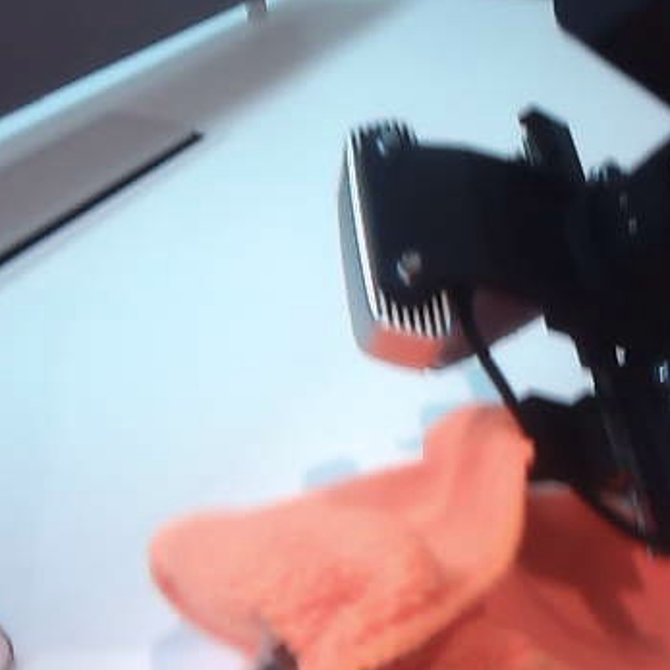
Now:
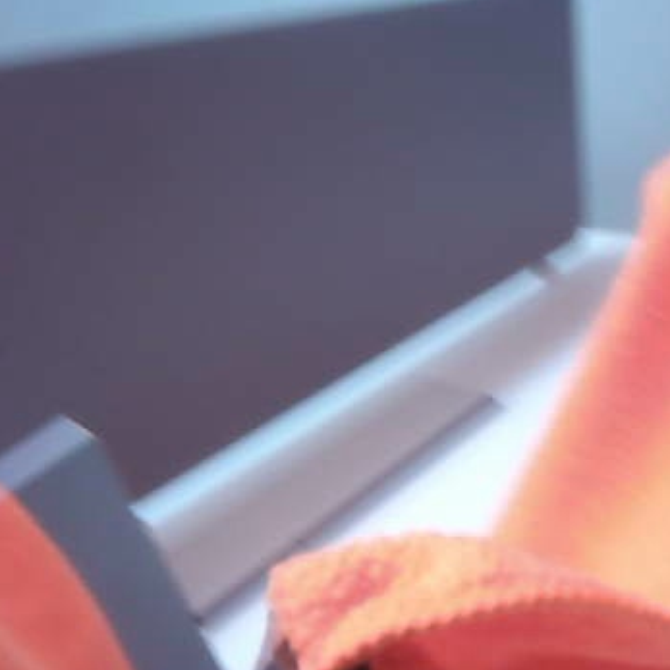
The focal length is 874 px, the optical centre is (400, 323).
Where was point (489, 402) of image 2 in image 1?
[196, 140]
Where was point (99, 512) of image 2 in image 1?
out of view
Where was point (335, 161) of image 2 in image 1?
out of view
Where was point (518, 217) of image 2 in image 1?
out of view
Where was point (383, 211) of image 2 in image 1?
out of view
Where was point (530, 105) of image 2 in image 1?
out of view
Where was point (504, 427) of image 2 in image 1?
[210, 162]
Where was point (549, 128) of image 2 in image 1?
out of view
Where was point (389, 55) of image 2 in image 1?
out of view
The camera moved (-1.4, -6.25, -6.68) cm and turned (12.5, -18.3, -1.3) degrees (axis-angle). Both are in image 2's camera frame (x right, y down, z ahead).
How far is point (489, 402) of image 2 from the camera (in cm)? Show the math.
In image 1: (196, 140)
Lens distortion: small
Corrected for the turn = (196, 140) rotated by (-12.5, 18.3, 1.3) degrees = (483, 335)
Shift in y = 335 - 402 = -67 px
Pixels from centre = 335 - 323 = 12 px
Depth = (focal length * move down - pixels from centre * move ahead) / shift = (874 * (-6.25) - 12 * (-6.68)) / (-67) = (-5462.5 - (-80.16)) / (-67) = -5382.34 / (-67) = 80.3 cm
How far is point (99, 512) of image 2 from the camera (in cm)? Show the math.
In image 1: out of view, so can't triangulate
Depth by eye ~ 32.3 cm
